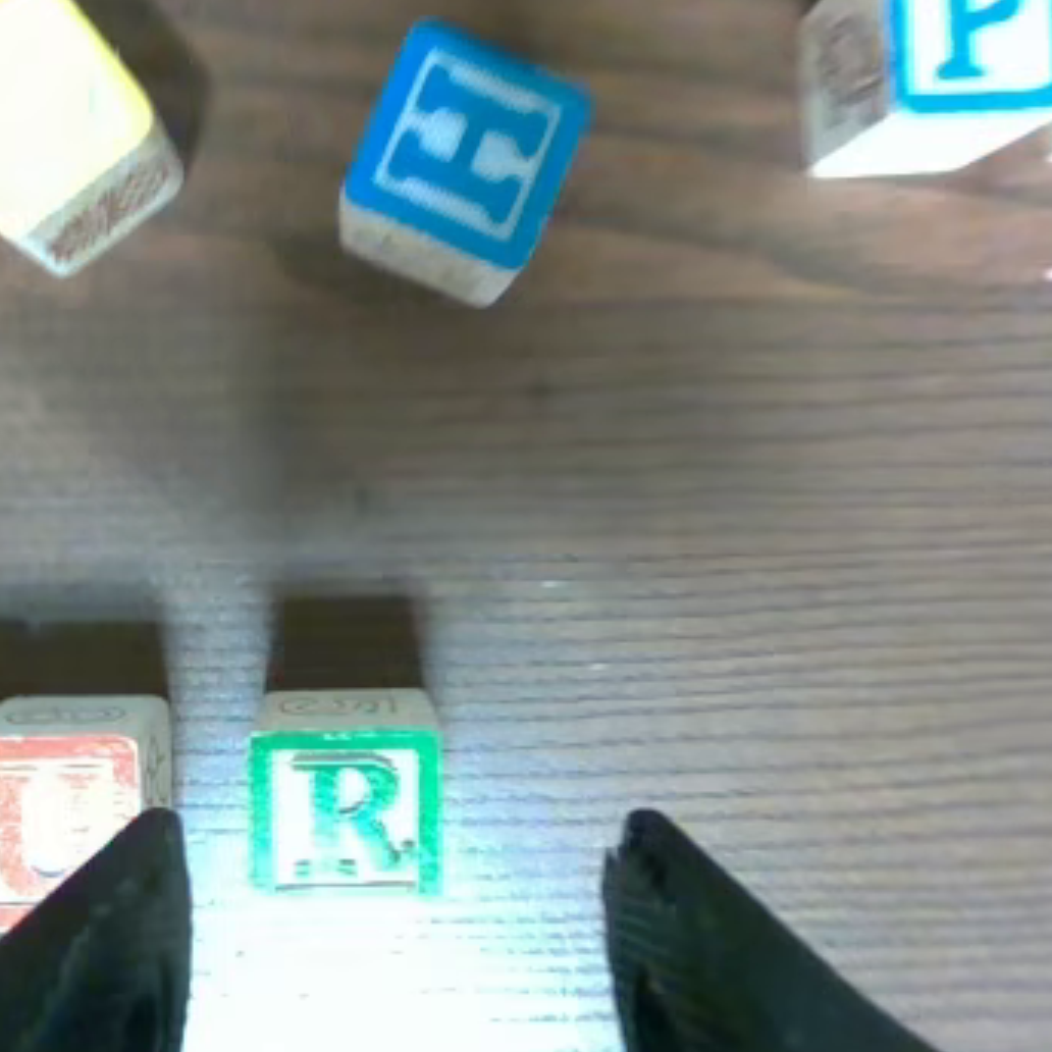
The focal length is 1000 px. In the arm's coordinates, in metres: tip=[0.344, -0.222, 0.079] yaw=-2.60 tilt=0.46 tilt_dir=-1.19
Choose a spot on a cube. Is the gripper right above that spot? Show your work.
Cube: at (19, 93)
Going straight down, the gripper lands at: (353, 735)
Gap right in the picture ≈ -0.050 m
Gap up in the picture ≈ 0.097 m
Picture right, in the arm's axes = (cos(yaw), sin(yaw)) = (cos(-2.60), sin(-2.60)) = (-0.857, -0.516)
Picture up, in the arm's axes = (-sin(yaw), cos(yaw)) = (0.516, -0.857)
Move = gap right × picture right + gap up × picture up = -0.050 × (-0.857, -0.516) + 0.097 × (0.516, -0.857) = (0.093, -0.057) m
New position = tip + move = (0.344, -0.222) + (0.093, -0.057) = (0.437, -0.279) m
Distance to move = √(0.093² + (-0.057)²) = 0.109 m
Lined up (within 0.02 m)? 0.109 ≥ 0.02, so no
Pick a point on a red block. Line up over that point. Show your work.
Red block: at (59, 763)
Going straight down, the gripper lands at: (353, 735)
Gap right in the picture ≈ -0.044 m
Gap up in the picture ≈ -0.004 m
Picture right, in the arm's axes = (cos(yaw), sin(yaw)) = (cos(-2.60), sin(-2.60)) = (-0.857, -0.516)
Picture up, in the arm's axes = (-sin(yaw), cos(yaw)) = (0.516, -0.857)
Move = gap right × picture right + gap up × picture up = -0.044 × (-0.857, -0.516) + (-0.004) × (0.516, -0.857) = (0.036, 0.026) m
New position = tip + move = (0.344, -0.222) + (0.036, 0.026) = (0.380, -0.196) m
Distance to move = √(0.036² + 0.026²) = 0.044 m
Lined up to begin with (within 0.02 m)? 0.044 ≥ 0.02, so no
